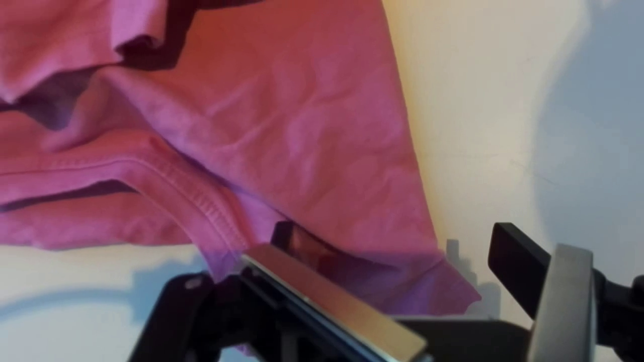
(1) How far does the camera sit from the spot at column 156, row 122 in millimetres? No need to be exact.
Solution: around 160 mm
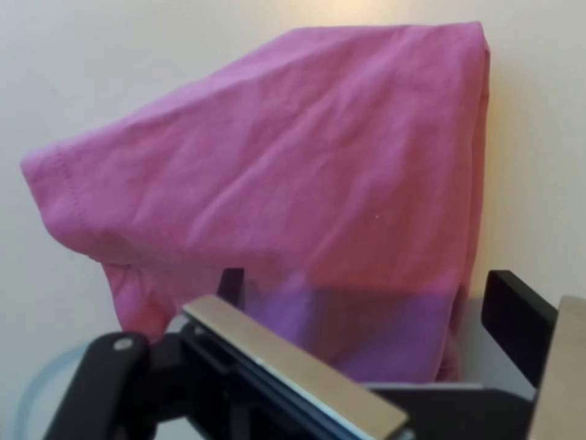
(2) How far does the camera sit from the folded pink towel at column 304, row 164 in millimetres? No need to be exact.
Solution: around 174 mm
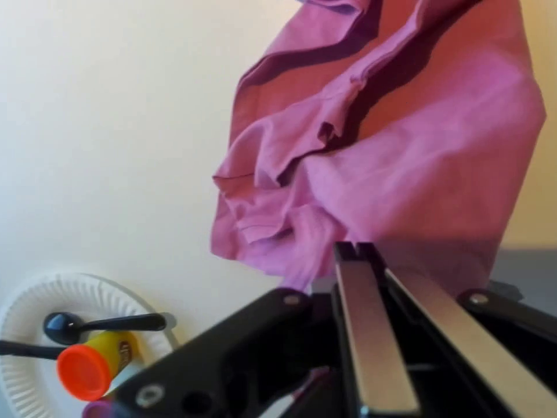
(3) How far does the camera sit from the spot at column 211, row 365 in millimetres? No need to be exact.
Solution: around 90 mm
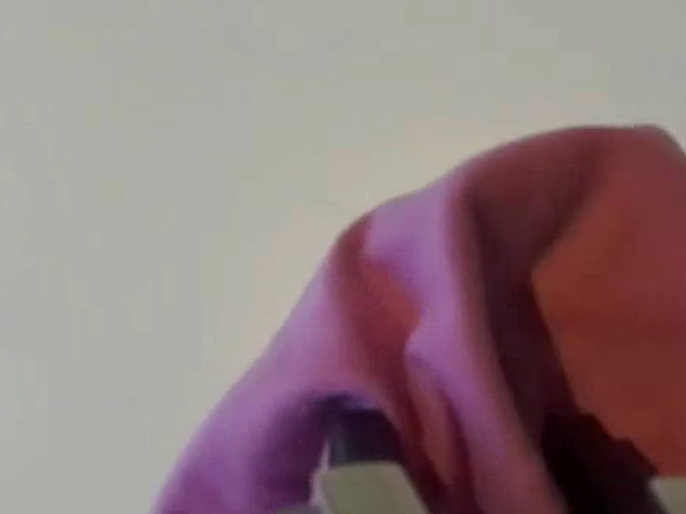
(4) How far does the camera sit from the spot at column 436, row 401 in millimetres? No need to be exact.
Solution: around 162 mm
